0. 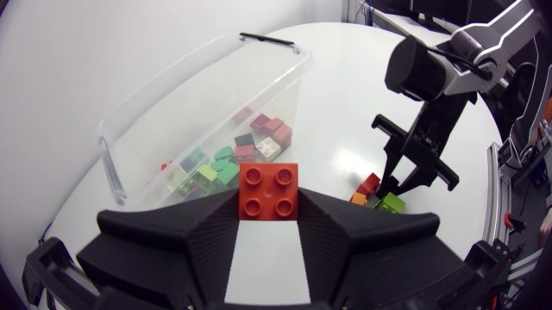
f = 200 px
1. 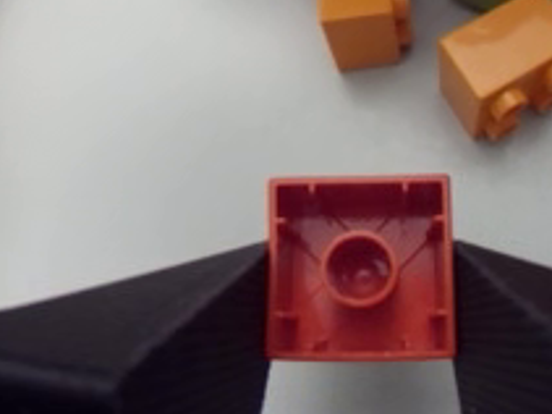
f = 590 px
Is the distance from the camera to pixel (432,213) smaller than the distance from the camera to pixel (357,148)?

Yes.

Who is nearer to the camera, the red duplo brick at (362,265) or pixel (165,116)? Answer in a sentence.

When the red duplo brick at (362,265) and pixel (165,116) are compared by distance to the camera, the closer is the red duplo brick at (362,265).

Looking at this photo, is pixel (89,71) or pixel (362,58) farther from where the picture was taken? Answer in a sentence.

Comparing how far pixel (89,71) and pixel (362,58) are from the camera, the farther is pixel (89,71).

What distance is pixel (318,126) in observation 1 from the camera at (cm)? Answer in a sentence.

From the lens, pixel (318,126) in observation 1 is about 17.3 cm away.

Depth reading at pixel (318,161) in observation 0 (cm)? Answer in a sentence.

Looking through the camera, pixel (318,161) in observation 0 is about 33.4 cm away.

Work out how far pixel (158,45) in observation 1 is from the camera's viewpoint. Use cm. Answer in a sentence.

The camera sees pixel (158,45) in observation 1 at a depth of 19.4 cm.

